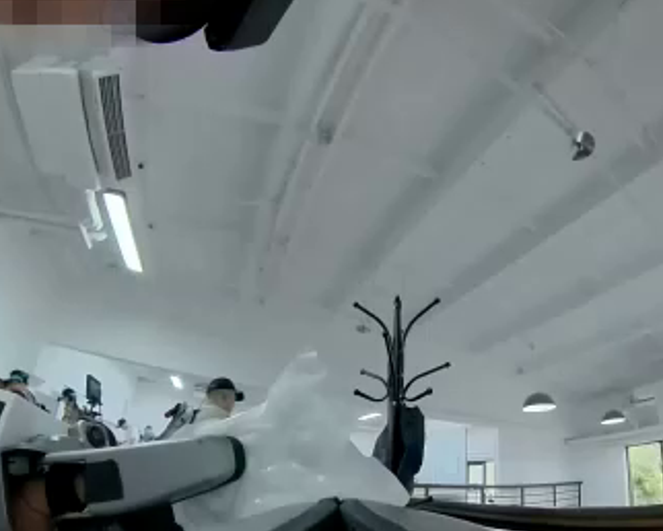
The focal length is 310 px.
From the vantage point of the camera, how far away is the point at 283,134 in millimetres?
3141

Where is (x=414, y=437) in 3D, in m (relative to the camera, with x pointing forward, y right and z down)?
(0.974, 0.304, 0.604)

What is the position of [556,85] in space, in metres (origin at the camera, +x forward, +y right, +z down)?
(2.495, 2.059, -1.811)

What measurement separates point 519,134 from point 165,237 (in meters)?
4.647

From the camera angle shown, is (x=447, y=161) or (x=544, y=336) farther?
(x=544, y=336)

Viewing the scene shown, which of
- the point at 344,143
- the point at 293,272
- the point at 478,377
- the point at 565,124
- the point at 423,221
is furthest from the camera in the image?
the point at 478,377

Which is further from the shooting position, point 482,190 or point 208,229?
point 208,229

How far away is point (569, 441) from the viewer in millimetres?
5677

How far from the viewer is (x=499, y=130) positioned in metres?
2.834

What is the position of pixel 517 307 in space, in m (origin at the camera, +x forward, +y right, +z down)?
(5.022, 3.306, 0.625)

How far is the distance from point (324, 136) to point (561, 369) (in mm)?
7005

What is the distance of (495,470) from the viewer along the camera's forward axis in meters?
5.298

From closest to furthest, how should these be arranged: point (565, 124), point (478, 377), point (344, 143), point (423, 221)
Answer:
1. point (565, 124)
2. point (344, 143)
3. point (423, 221)
4. point (478, 377)

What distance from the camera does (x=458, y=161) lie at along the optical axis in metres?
3.307

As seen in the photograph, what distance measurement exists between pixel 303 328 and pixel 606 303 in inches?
216.19

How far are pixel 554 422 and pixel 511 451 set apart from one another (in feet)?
4.976

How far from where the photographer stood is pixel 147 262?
478.8cm

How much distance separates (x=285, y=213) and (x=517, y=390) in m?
6.394

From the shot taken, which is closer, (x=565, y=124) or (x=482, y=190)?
(x=565, y=124)

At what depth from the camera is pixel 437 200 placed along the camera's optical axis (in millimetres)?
3584

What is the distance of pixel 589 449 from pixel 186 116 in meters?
10.154

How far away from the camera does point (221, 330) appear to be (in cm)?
534.6

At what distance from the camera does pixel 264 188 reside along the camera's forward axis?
3.714 metres
